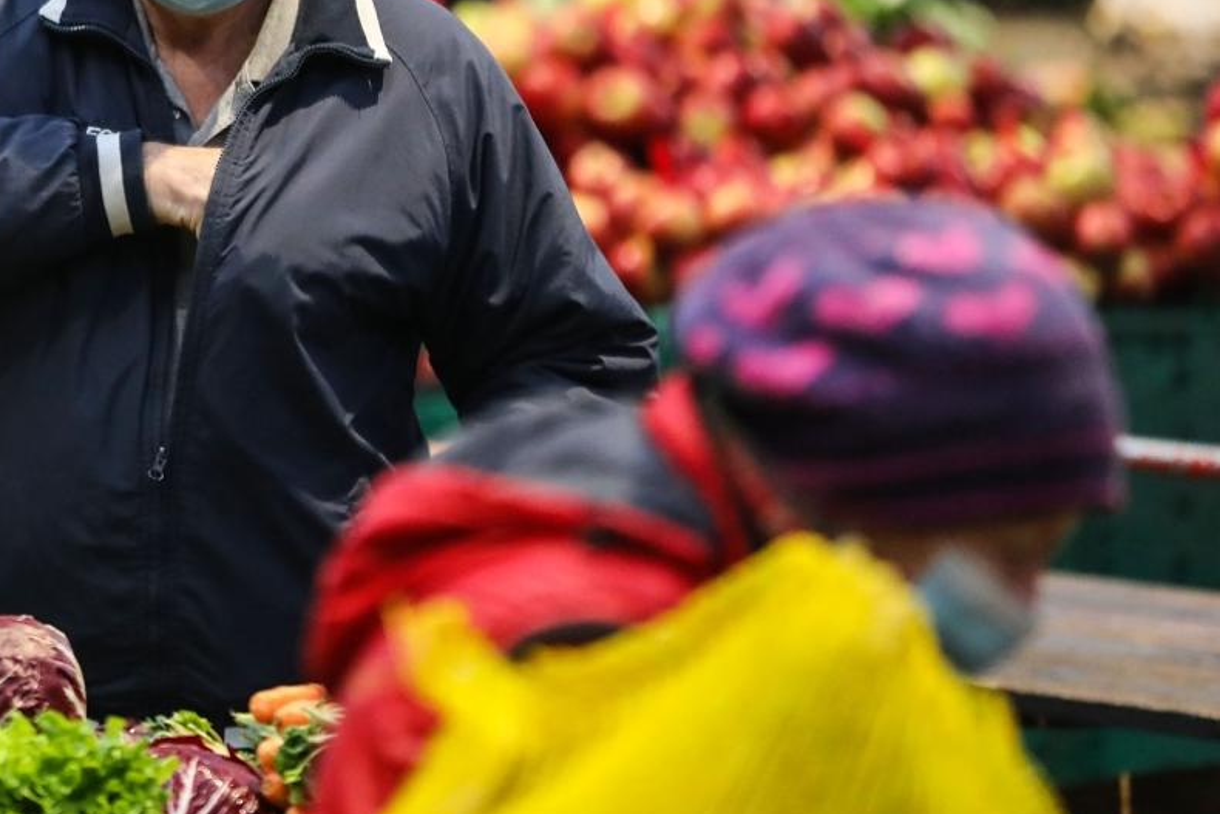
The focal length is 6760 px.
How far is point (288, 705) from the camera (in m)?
7.55
